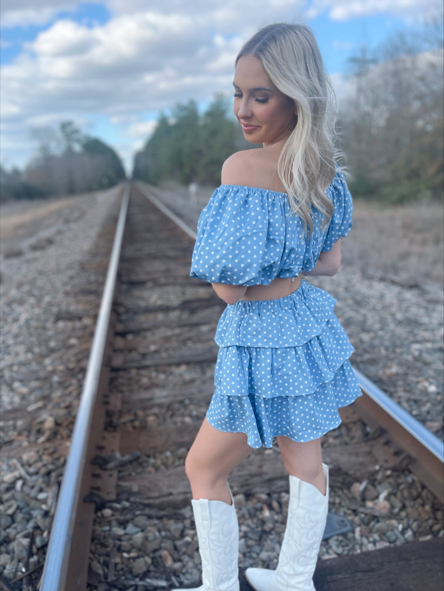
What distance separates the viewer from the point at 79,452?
2.48 m

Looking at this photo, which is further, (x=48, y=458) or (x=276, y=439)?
(x=48, y=458)

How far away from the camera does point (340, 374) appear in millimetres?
1615

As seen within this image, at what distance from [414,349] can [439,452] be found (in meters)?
1.64

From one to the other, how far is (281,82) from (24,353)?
3731 mm

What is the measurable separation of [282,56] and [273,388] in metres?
0.91

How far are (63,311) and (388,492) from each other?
3867mm

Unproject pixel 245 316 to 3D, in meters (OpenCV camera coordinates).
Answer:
(0.07, 0.06, 1.43)

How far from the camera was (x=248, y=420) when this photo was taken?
141 cm

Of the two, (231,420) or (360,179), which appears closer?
(231,420)

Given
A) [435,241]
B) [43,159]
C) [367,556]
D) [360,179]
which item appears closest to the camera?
[367,556]

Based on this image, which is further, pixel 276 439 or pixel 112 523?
pixel 112 523

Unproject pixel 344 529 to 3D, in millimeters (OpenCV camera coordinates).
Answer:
(559, 1067, 2182)

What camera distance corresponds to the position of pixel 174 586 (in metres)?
1.95

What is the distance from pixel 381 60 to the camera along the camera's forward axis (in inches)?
747

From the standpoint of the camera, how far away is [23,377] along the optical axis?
375 centimetres

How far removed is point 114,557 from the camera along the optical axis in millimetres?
2064

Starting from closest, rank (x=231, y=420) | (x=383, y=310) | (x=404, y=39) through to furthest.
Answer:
(x=231, y=420) < (x=383, y=310) < (x=404, y=39)

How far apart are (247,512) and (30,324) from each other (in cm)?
350

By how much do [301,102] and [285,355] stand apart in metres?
0.70

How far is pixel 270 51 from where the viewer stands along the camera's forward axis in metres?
1.25

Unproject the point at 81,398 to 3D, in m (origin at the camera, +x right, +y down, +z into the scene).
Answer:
(-0.90, 0.66, 3.08)

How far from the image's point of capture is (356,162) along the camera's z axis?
66.8 feet
